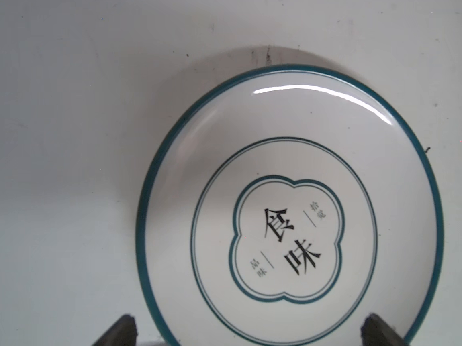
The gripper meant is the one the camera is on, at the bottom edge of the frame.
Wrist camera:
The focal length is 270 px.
What left-right shift would put the TCP in line with the plate located at (291, 211)? (Unit: centimeters) Reply in plain English. Compared with the fingertips, the plate located at (291, 211) sits off to the side by 2.9 centimeters to the right.
how far forward must the claw go to be level with the plate located at (291, 211)
(Unit: centimeters) Reply in plain English. Looking down the gripper's axis, the fingertips are behind the plate located at (291, 211) by 8.1 centimeters.
